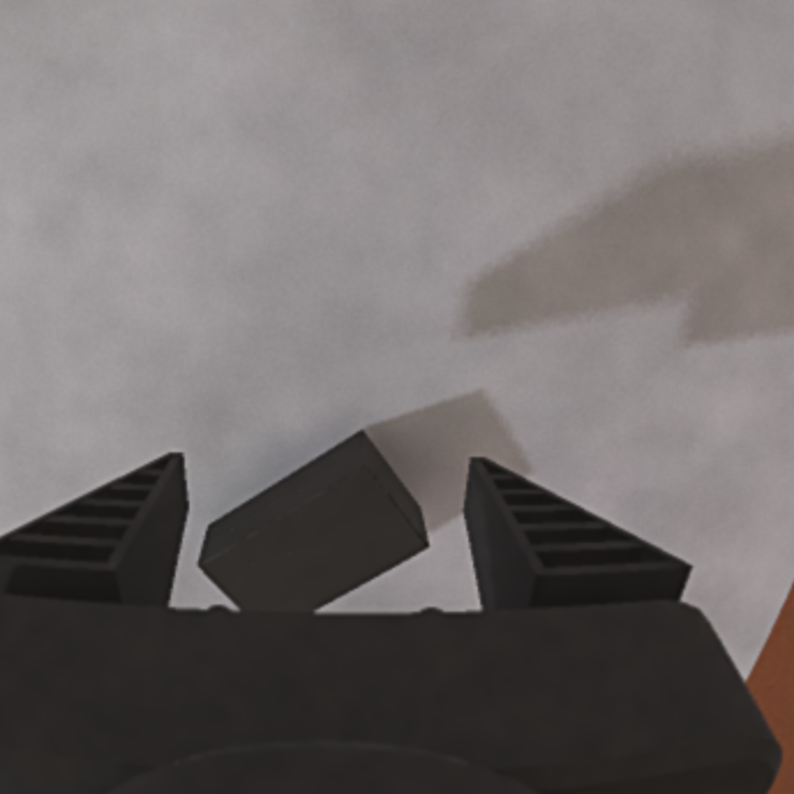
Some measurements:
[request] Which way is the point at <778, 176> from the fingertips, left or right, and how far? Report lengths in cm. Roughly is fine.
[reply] 15 centimeters to the right, approximately.
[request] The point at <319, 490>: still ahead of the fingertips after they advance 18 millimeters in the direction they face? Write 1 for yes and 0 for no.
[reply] 1
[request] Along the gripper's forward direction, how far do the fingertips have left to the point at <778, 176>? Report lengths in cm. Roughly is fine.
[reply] 6 centimeters along the approach axis.
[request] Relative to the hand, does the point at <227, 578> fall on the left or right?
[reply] From what I can see, left.
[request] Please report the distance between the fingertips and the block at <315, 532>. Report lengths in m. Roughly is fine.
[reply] My estimate: 0.04 meters.
